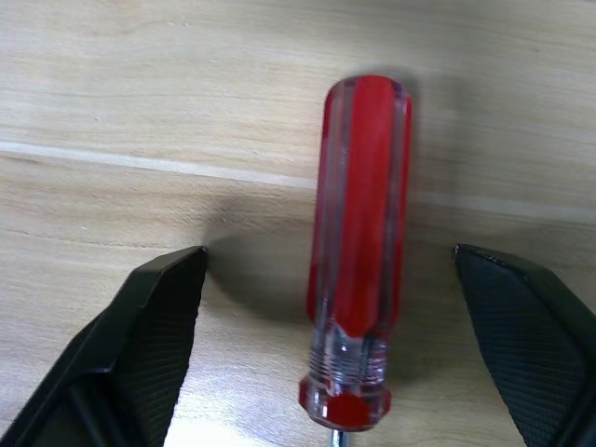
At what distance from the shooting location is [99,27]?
0.365 feet

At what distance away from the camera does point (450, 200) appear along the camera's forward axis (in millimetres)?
103

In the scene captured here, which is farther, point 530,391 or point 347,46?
point 347,46

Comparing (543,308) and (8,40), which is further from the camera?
(8,40)

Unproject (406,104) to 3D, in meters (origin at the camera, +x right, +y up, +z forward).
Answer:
(0.027, 0.031, 0.093)

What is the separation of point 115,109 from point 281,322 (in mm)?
80

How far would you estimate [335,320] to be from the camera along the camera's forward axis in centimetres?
8.4

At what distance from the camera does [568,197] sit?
102mm

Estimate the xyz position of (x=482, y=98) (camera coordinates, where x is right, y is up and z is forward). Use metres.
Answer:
(0.053, 0.037, 0.105)

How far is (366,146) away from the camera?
0.088 meters

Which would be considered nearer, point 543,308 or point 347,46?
point 543,308

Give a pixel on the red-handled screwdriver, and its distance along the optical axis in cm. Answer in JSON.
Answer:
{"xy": [358, 251], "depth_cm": 8.5}

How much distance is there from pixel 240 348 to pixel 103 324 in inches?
1.75

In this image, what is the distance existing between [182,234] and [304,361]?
4.9 centimetres

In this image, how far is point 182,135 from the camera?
0.108 metres

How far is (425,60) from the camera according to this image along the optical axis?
10.6 cm

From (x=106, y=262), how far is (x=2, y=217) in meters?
0.035

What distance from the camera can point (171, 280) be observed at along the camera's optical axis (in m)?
0.078
